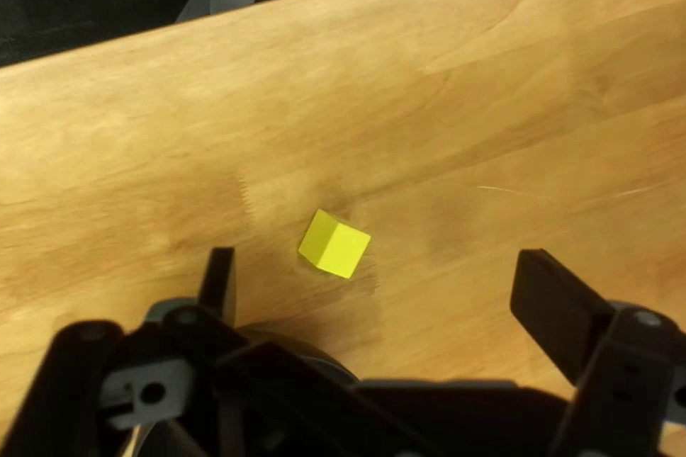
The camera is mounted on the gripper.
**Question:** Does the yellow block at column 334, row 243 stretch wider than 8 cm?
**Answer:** No.

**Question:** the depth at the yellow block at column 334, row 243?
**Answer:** 34.3 cm.

